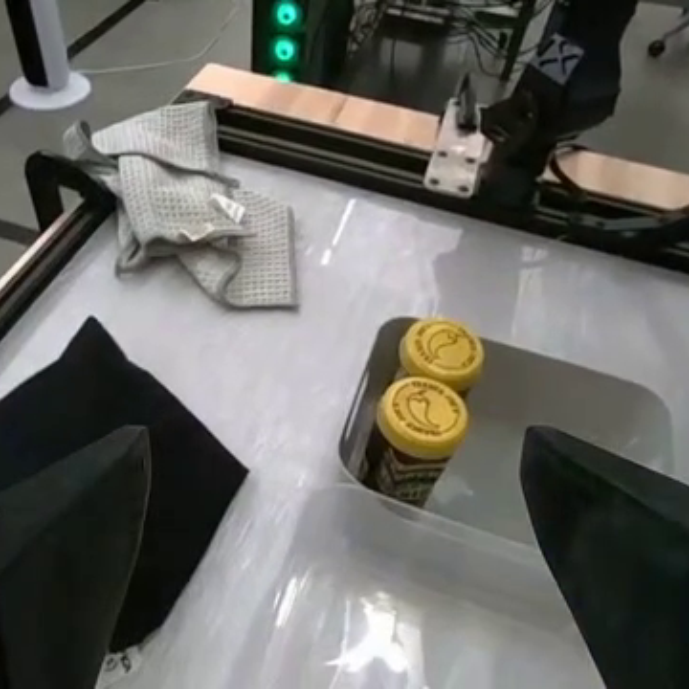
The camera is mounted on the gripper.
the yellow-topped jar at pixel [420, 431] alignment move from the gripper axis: right by 2.4 inches / down by 3.9 inches
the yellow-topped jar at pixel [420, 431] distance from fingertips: 9.1 inches
